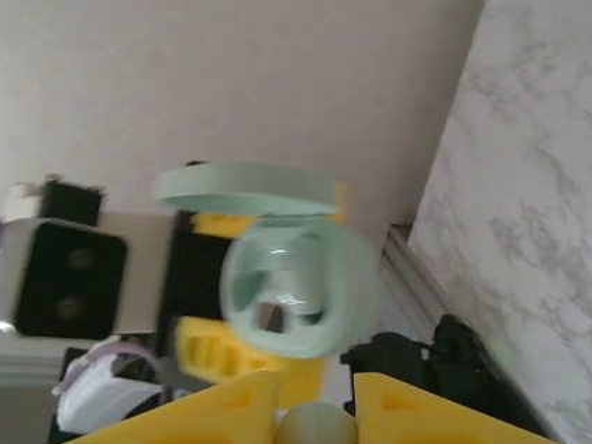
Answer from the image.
Q1. So how far away from us is the point at 188,172 in this picture (millimeters)? Digits only.
A1. 145

Q2. So how far away from us is the point at 392,402 in this picture (millimeters)? Digits only.
A2. 81

Q3. So how far away from us is the point at 440,337 in this picture (millimeters)? Digits only.
A3. 643

Q4. So how far away from us is the point at 155,420 in this picture (millimeters)? Digits only.
A4. 74

Q5. So how far away from us is the point at 96,257 in this picture (millimeters)? Digits only.
A5. 212

Q6. So how far away from us is the point at 432,434 in this picture (millimeters)? Digits only.
A6. 71

Q7. What is the distance between the point at 188,172 and the point at 96,257, measured point to point (millimeters)? Digits only.
A7. 85

Q8. How much is the distance from the point at 440,337 to the point at 155,420 (millimeters)? Digits only.
A8. 607

